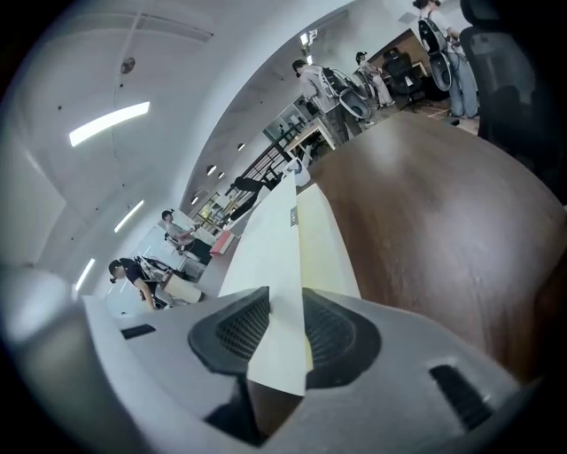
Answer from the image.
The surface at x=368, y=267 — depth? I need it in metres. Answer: 0.158 m or so.
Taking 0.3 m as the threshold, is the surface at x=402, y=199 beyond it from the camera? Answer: no
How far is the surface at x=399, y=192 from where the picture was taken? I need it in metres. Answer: 0.187 m.
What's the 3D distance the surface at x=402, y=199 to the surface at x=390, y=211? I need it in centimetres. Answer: 3.2 cm or so.
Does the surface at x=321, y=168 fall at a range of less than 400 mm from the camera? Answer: no
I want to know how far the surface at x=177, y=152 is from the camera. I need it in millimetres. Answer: It's 2789 mm away.
